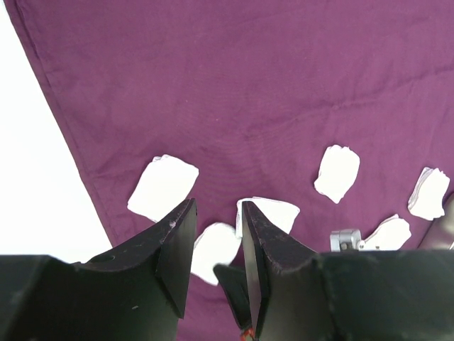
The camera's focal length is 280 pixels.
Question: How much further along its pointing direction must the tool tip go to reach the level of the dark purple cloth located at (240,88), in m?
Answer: 0.194 metres

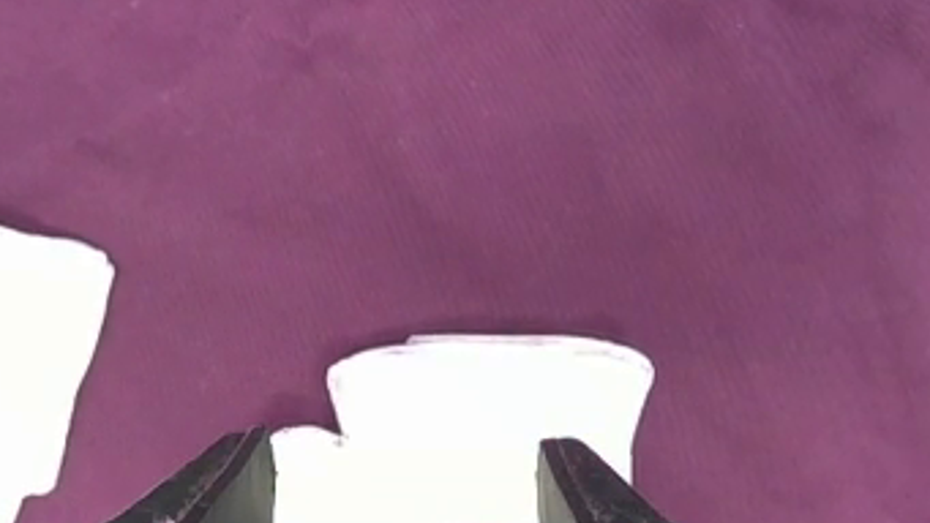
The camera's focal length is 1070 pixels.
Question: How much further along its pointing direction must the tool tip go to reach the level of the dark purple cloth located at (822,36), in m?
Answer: 0.154 metres

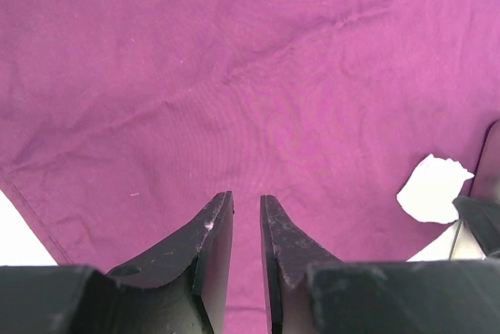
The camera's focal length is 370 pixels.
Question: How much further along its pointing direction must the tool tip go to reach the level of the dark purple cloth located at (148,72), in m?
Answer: 0.154 metres

